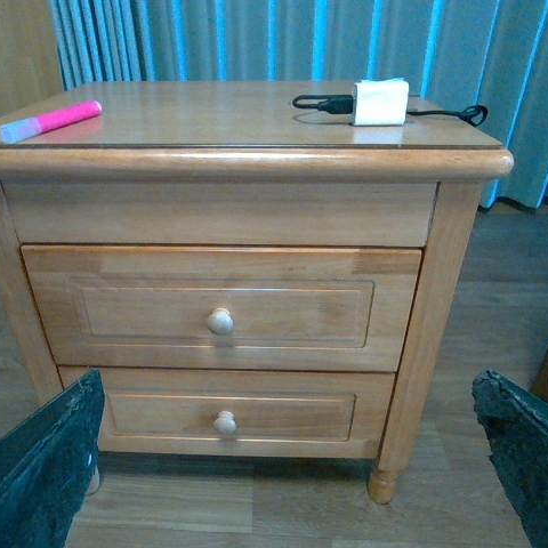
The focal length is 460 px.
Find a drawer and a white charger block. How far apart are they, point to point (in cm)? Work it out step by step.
Drawer: pixel (134, 307), depth: about 45.5 cm
White charger block: pixel (379, 102), depth: about 40.7 cm
Gap across the image: about 29.9 cm
Depth gap = 45.5 - 40.7 = 4.8 cm
Distance = sqrt(gap across the image^2 + depth gap^2) = sqrt(29.9^2 + 4.8^2) = 30.3 cm
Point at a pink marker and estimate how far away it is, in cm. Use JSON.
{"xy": [19, 130], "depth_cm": 37.8}
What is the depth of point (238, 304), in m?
0.45
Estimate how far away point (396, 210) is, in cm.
38.9
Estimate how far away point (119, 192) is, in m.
0.39
